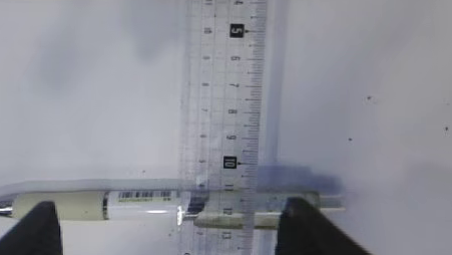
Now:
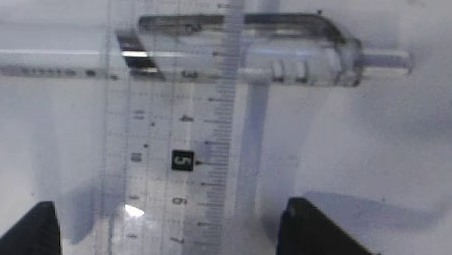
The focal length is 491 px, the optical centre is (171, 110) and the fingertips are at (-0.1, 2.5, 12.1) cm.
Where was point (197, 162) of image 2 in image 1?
[246, 30]
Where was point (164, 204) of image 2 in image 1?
[226, 61]
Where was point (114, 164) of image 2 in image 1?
[193, 36]
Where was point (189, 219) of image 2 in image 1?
[242, 70]
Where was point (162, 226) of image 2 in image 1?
[224, 76]
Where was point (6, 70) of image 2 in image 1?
out of view
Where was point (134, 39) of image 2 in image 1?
out of view
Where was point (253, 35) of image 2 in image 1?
out of view
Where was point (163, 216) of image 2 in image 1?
[225, 69]
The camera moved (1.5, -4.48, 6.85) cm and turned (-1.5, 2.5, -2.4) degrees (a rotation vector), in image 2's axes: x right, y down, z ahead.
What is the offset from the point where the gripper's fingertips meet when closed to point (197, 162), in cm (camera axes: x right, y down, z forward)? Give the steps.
In image 1: (246, 30)
Lens distortion: small
Corrected for the turn = (246, 30) rotated by (1.5, -2.5, 2.4) degrees = (228, 20)
Disparity in y = 20 − 162 = -142 px
Pixels from centre = 20 − 110 = -90 px
Depth = (focal length × move down − pixels from centre × move ahead) / disparity = (491 × (-4.48) − (-90) × 6.85) / (-142) = (-2199.68 − (-616.5)) / (-142) = -1583.18 / (-142) = 11.1 cm
Right of the camera = (x − centre x) × depth / focal length = (197 − 171) × 11.1 / 491 = 0.6 cm
Down from the camera = (y − centre y) × depth / focal length = (162 − 110) × 11.1 / 491 = 1.2 cm
From the fingertips = (right, down, depth) − fingertips = (0.6, 1.2, 11.1) − (-0.1, 2.5, 12.1) = (0.7, -1.3, -1.0) cm
Would closing now pinch that exact spot? maybe
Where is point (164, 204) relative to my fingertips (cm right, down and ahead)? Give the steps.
In image 1: (226, 61)
Lens distortion: small
Corrected for the turn = (226, 61) rotated by (1.5, -2.5, 2.4) degrees = (207, 50)
Disparity in y = 50 − 204 = -154 px
Pixels from centre = 50 − 110 = -60 px
Depth = (focal length × move down − pixels from centre × move ahead) / disparity = (491 × (-4.48) − (-60) × 6.85) / (-154) = (-2199.68 − (-411)) / (-154) = -1788.68 / (-154) = 11.6 cm
Right of the camera = (x − centre x) × depth / focal length = (164 − 171) × 11.6 / 491 = -0.2 cm
Down from the camera = (y − centre y) × depth / focal length = (204 − 110) × 11.6 / 491 = 2.2 cm
From the fingertips = (right, down, depth) − fingertips = (-0.2, 2.2, 11.6) − (-0.1, 2.5, 12.1) = (-0.1, -0.3, -0.5) cm
Would closing now pinch that exact spot? yes
